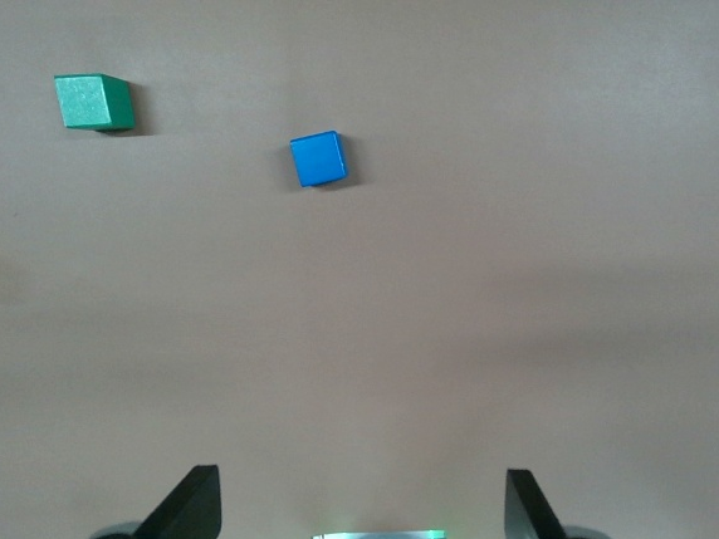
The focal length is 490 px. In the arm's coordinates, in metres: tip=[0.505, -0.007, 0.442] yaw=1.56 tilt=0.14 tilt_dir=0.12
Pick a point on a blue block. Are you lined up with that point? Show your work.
Blue block: at (317, 153)
Where the gripper would land: (380, 259)
Offset right in the picture ~ -0.065 m
Offset up in the picture ~ 0.122 m
Picture right, in the arm's axes = (cos(yaw), sin(yaw)) = (cos(1.56), sin(1.56)) = (0.011, 1.000)
Picture up, in the arm's axes = (-sin(yaw), cos(yaw)) = (-1.000, 0.011)
Move = offset right * picture right + offset up * picture up = -0.065 * (0.011, 1.000) + 0.122 * (-1.000, 0.011) = (-0.123, -0.064) m
Target = tip + move = (0.505, -0.007) + (-0.123, -0.064) = (0.382, -0.071) m
Length of the move = sqrt((-0.123)**2 + (-0.064)**2) = 0.139 m
Lined up (within 0.02 m)? 0.139 >= 0.02, so no
